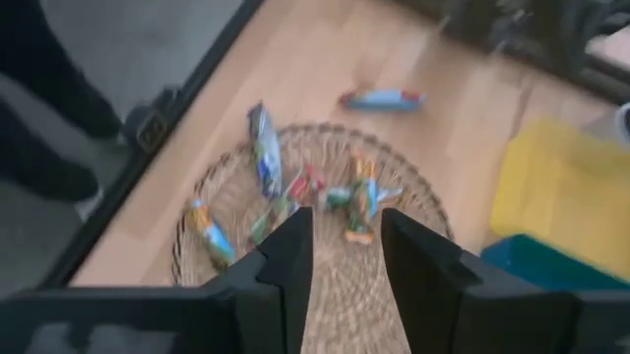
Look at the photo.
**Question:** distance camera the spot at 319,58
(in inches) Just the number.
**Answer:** 20.6

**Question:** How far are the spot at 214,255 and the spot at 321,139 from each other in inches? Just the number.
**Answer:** 8.7

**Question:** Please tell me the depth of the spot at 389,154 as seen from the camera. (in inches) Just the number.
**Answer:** 19.0

